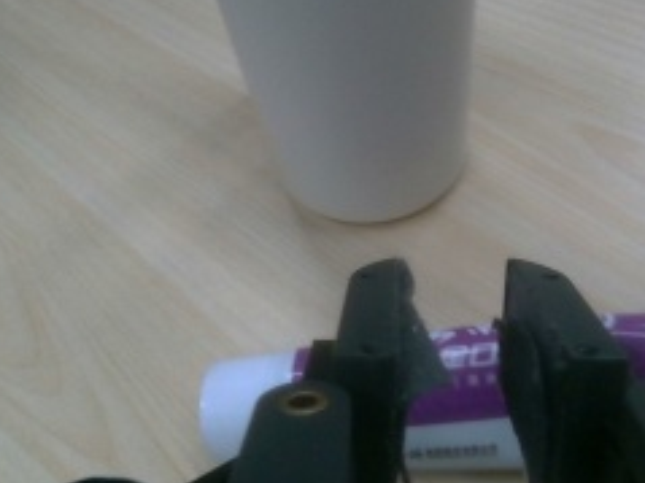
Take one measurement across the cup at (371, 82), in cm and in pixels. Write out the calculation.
Real size: about 6.5 cm
Opposite edges: (246, 82), (468, 82)
Size in pixels = 468 - 246 = 222 px
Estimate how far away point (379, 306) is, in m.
0.092
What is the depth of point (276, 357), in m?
0.147
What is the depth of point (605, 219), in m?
0.197
